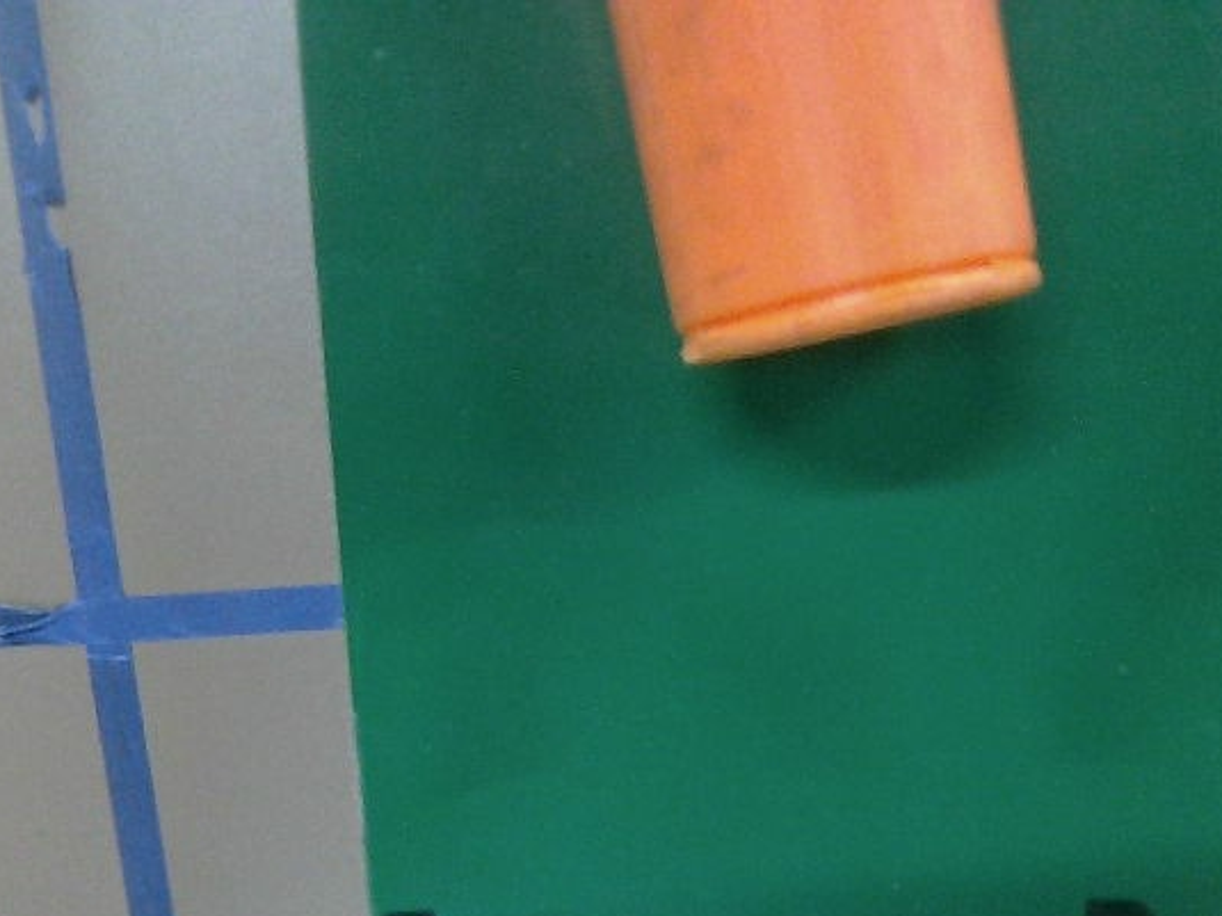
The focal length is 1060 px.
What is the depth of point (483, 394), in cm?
15.5
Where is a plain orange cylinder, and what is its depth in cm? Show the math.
Position in the image: (832, 147)
Opposite edges: (647, 184), (1014, 121)
Span in the image = √((1014 - 647)² + (184 - 121)²) = 372 px
Actual span ≈ 4.6 cm
Depth = focal length · actual span / span in the image = 1060 · 4.6 / 372 = 13.1 cm
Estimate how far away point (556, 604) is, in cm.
15.9
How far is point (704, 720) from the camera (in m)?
0.161
